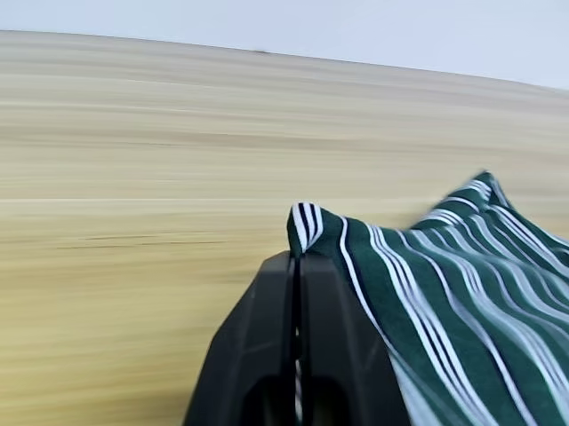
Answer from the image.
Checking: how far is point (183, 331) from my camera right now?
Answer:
The camera is 13.8 cm from point (183, 331).
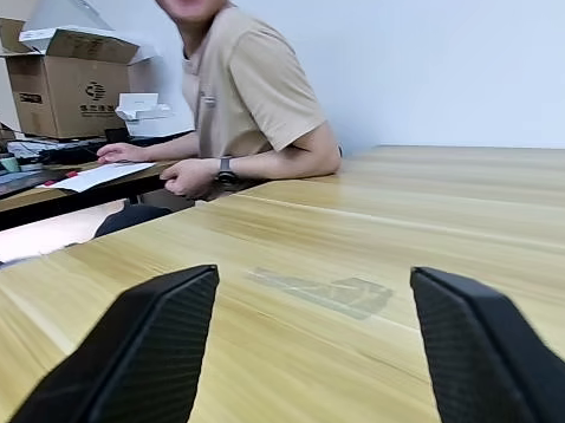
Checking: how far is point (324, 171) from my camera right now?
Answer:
The camera is 72.1 cm from point (324, 171).
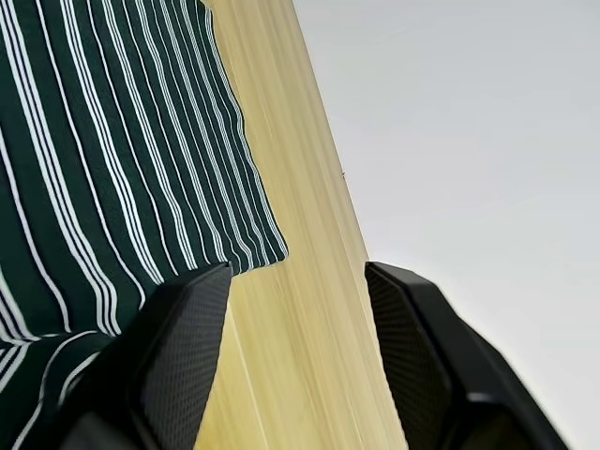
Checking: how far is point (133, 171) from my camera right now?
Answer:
The camera is 17.8 cm from point (133, 171).
